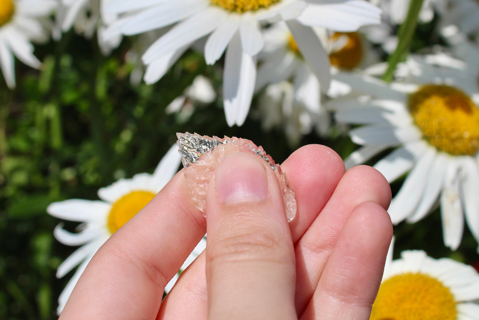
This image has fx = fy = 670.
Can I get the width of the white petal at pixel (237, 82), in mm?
10 millimetres
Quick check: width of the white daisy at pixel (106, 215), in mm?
Somewhere near 61 millimetres.
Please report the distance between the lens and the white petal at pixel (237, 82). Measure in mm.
I'd estimate 213 millimetres.
